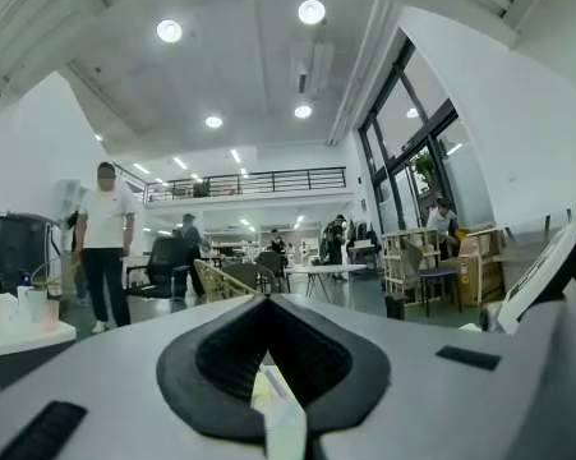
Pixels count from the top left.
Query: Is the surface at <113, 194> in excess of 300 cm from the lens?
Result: No
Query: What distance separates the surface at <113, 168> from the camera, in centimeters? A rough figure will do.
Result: Roughly 131 cm.
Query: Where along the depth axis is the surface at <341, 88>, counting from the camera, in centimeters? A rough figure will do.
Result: Roughly 433 cm.
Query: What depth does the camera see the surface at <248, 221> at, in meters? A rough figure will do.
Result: Its depth is about 6.28 m.
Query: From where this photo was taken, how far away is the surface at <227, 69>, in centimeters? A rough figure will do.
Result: About 354 cm.
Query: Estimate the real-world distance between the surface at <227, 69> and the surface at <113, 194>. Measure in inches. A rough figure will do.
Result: About 165 in apart.
